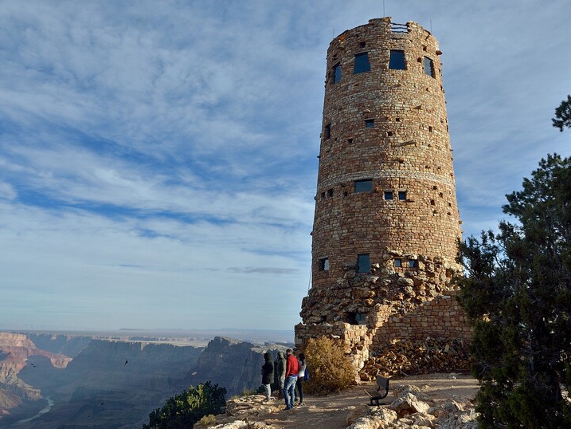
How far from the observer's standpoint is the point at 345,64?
2494 cm

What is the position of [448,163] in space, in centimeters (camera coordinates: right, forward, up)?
(842, 2423, 264)

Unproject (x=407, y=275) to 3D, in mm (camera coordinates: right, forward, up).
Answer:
(5553, 21368, -2770)

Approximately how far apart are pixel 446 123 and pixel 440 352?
12011 mm

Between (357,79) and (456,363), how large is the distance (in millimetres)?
14346

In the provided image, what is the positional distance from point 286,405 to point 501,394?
6334 mm

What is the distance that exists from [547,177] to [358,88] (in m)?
9.80

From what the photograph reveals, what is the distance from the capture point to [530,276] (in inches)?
450

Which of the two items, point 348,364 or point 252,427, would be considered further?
point 348,364

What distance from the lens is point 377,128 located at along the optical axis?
23.1 m

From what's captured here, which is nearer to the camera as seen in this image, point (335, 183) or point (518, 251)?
point (518, 251)

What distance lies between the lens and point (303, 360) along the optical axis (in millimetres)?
15697

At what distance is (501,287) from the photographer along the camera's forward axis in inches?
471

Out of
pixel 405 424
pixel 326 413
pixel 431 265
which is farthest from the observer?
pixel 431 265

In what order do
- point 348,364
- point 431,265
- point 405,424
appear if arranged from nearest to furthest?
point 405,424, point 348,364, point 431,265

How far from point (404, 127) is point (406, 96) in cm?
170

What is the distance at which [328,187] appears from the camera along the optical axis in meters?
23.7

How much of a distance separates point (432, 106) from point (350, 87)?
14.2 feet

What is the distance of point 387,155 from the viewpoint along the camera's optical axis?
22717mm

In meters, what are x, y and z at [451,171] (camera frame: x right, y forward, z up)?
(8.64, 24.38, 2.21)

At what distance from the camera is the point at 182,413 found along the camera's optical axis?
930 inches

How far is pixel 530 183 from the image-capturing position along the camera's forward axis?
2281cm

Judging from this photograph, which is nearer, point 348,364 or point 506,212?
point 348,364
